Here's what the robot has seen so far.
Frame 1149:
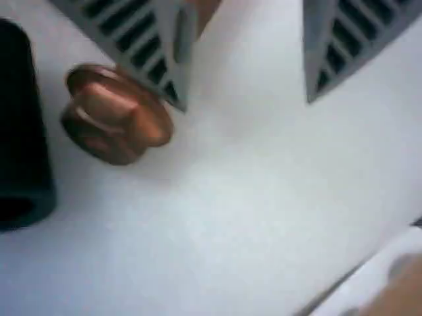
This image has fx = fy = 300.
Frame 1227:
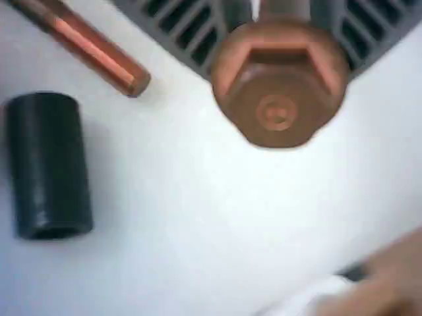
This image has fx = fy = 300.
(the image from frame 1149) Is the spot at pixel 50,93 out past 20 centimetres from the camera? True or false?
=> False
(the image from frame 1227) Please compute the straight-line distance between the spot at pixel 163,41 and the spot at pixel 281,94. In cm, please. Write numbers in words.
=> Three centimetres
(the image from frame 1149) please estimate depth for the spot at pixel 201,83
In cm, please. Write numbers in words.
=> Fourteen centimetres
